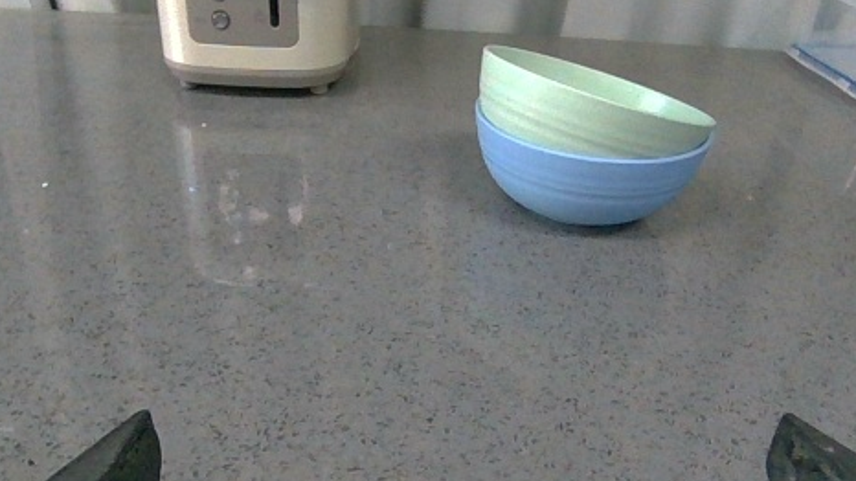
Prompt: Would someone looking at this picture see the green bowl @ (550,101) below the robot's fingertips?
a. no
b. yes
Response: a

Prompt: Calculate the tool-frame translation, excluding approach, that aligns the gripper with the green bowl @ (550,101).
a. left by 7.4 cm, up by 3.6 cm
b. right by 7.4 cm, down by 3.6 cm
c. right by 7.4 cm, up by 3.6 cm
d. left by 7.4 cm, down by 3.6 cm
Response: b

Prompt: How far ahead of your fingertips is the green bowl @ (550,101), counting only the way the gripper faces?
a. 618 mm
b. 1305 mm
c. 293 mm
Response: c

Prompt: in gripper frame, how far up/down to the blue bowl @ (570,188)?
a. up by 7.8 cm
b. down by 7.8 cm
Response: b

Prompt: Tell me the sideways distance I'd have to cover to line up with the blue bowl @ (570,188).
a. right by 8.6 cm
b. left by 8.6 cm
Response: a

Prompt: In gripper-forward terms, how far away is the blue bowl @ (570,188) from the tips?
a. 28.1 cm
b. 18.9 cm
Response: a

